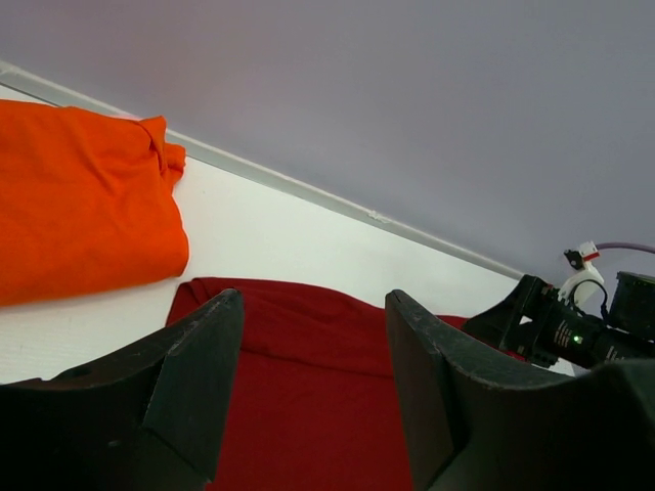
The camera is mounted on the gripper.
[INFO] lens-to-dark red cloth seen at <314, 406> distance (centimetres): 46.5
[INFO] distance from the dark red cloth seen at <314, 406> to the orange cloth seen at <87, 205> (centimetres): 32.1
